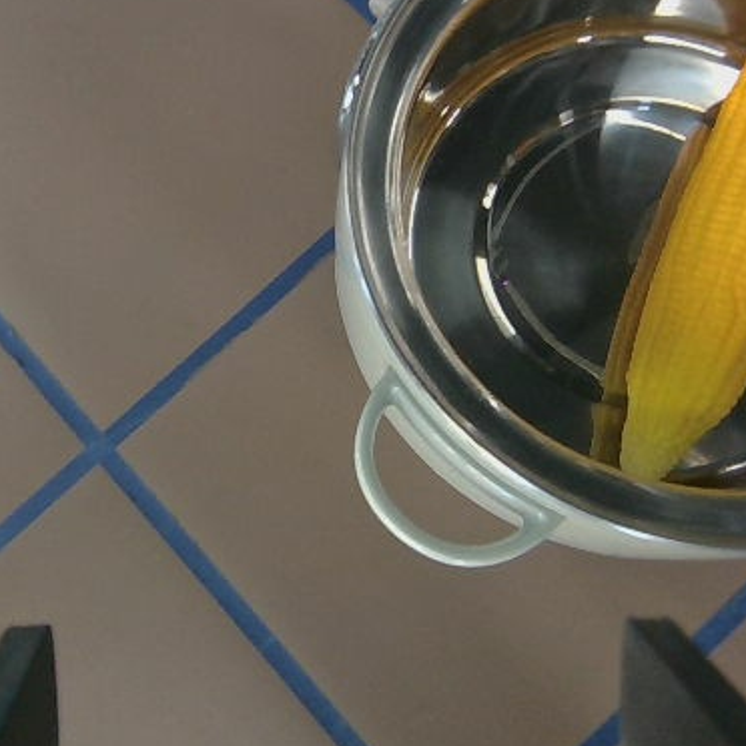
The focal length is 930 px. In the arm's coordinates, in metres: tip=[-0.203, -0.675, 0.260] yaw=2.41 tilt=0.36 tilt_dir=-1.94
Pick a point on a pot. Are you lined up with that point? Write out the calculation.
Pot: at (530, 87)
Going straight down, the gripper lands at: (366, 574)
Offset right in the image ~ 0.075 m
Offset up in the image ~ 0.194 m
Image right, in the arm's axes = (cos(yaw), sin(yaw)) = (cos(2.41), sin(2.41)) = (-0.744, 0.668)
Image up, in the arm's axes = (-sin(yaw), cos(yaw)) = (-0.668, -0.744)
Move = offset right * image right + offset up * image up = 0.075 * (-0.744, 0.668) + 0.194 * (-0.668, -0.744) = (-0.185, -0.094) m
Target = tip + move = (-0.203, -0.675) + (-0.185, -0.094) = (-0.388, -0.769) m
Distance to move = sqrt((-0.185)**2 + (-0.094)**2) = 0.208 m
Lined up (within 0.02 m)? 0.208 >= 0.02, so no
